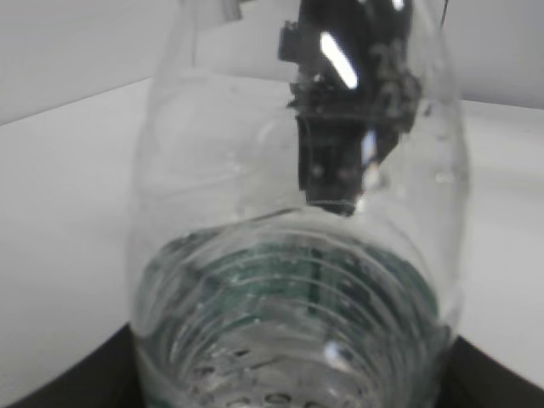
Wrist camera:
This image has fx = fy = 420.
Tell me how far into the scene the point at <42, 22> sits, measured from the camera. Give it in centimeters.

41.2 cm, roughly.

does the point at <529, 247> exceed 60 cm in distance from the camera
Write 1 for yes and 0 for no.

0

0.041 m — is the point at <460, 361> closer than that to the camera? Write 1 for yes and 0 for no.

0

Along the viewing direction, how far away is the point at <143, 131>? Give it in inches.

About 15.8 in.

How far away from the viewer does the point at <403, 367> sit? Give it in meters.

Around 0.095 m.

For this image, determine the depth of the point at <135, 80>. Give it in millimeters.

Looks like 552 mm.

